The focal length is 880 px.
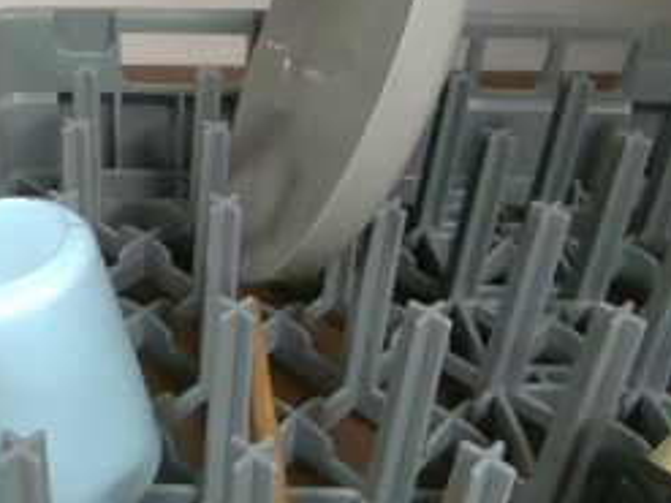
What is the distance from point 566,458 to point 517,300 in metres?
0.060

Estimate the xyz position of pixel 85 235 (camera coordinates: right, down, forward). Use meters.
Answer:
(-0.069, -0.004, 0.239)

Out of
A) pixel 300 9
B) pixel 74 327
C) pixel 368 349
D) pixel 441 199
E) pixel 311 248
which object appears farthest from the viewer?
pixel 441 199

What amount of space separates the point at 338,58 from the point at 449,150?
0.104 meters

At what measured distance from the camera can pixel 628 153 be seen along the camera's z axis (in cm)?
37.0

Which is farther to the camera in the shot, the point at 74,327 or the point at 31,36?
the point at 31,36

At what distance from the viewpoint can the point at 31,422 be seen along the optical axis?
231mm

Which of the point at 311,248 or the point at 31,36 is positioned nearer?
the point at 311,248

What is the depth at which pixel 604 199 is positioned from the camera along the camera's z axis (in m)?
0.383

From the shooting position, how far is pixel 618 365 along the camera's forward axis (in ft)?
0.910

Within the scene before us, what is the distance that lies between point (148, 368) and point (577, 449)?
0.498 ft

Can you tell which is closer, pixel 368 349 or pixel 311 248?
pixel 311 248

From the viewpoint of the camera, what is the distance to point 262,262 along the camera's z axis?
1.047 feet

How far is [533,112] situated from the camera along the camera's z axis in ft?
1.498

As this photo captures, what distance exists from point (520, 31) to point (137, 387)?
0.266m

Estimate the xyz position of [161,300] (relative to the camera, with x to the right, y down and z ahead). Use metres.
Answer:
(-0.073, 0.021, 0.365)

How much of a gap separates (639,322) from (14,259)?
0.173 metres

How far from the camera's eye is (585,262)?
15.79 inches

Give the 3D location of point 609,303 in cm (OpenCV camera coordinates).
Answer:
(11.4, 2.1, 41.9)

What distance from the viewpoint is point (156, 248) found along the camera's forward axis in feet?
1.271

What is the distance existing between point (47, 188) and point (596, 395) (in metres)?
0.271

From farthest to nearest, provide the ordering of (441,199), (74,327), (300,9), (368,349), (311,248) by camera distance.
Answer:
(441,199), (300,9), (368,349), (311,248), (74,327)

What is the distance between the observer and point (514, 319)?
1.106 ft
